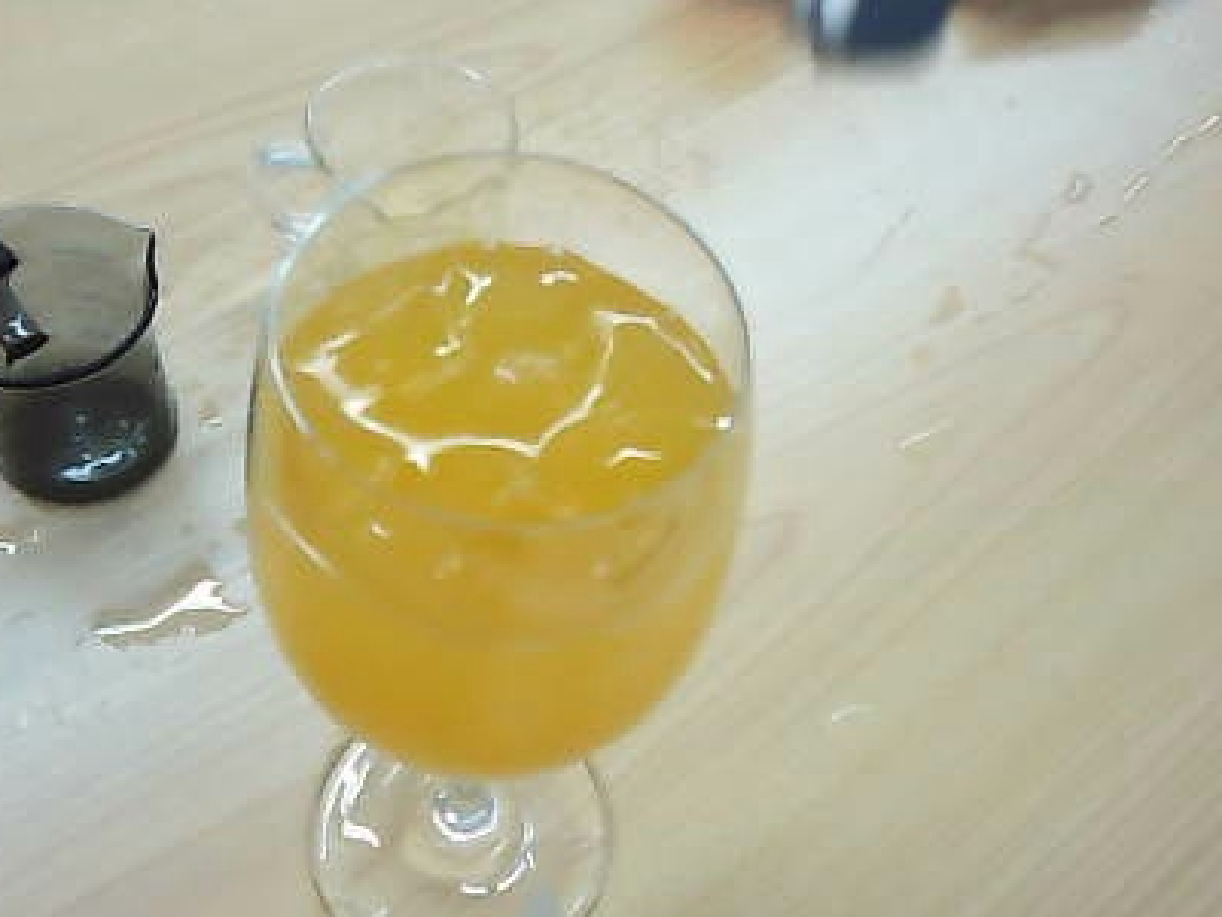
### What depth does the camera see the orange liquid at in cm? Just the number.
17.8

